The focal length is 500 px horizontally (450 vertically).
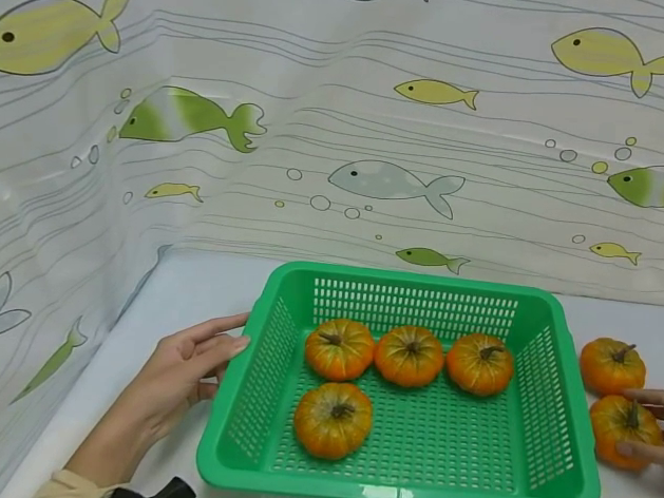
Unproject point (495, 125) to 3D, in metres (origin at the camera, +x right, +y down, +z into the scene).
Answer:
(0.187, -0.157, 0.536)

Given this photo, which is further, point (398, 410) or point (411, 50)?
point (398, 410)

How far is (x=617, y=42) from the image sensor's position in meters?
0.435

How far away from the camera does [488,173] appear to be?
57.7cm

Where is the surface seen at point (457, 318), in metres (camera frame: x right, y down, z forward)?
(0.158, 0.097, 0.618)

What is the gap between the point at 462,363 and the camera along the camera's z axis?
0.569 m

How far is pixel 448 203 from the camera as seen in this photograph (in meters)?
0.620

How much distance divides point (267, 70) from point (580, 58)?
12.70 inches

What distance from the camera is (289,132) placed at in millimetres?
571

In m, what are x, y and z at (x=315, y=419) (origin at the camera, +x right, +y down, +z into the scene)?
(-0.013, 0.186, 0.523)

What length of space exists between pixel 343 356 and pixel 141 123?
349mm

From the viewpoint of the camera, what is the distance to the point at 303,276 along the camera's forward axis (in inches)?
24.31

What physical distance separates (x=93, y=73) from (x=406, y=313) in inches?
16.96

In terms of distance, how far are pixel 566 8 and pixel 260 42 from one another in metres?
0.301

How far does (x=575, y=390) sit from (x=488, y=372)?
0.101 meters

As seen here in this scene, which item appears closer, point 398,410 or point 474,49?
point 474,49

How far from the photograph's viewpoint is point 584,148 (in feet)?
1.731

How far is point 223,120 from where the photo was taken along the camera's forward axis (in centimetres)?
56.5

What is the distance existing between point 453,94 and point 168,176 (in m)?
0.351

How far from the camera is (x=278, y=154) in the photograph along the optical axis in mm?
600
